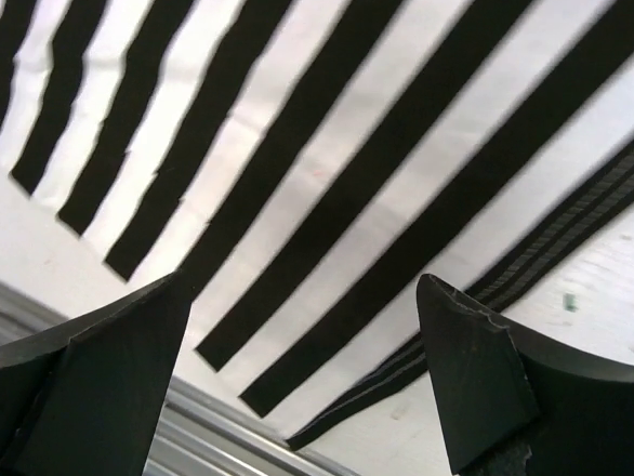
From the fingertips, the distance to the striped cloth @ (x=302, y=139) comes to 0.075 m.
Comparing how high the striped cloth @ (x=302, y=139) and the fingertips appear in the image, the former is higher.
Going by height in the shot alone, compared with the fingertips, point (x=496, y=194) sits higher.
